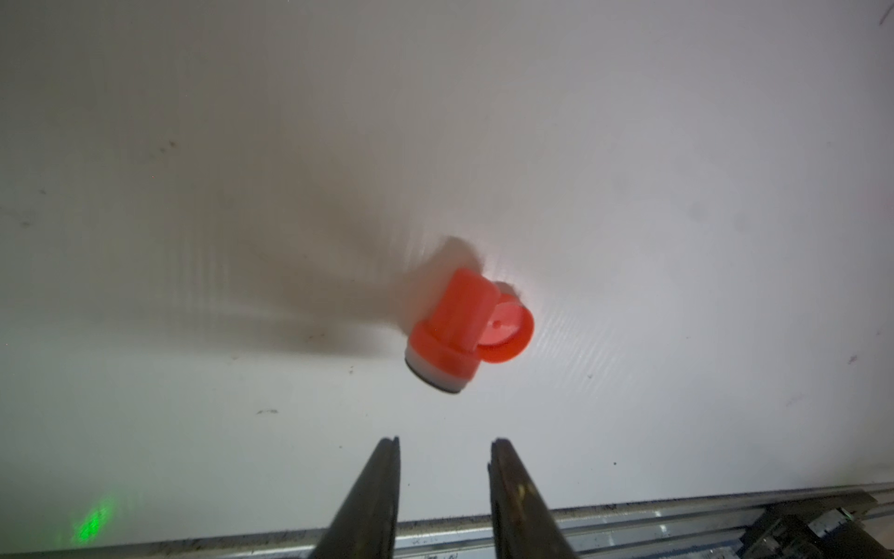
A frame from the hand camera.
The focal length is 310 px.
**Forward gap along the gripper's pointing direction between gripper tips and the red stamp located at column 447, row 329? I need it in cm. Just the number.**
2.3

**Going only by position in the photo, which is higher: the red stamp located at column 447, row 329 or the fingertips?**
the red stamp located at column 447, row 329

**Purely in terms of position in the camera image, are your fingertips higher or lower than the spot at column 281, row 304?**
lower

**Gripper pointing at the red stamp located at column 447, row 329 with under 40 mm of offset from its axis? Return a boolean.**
true

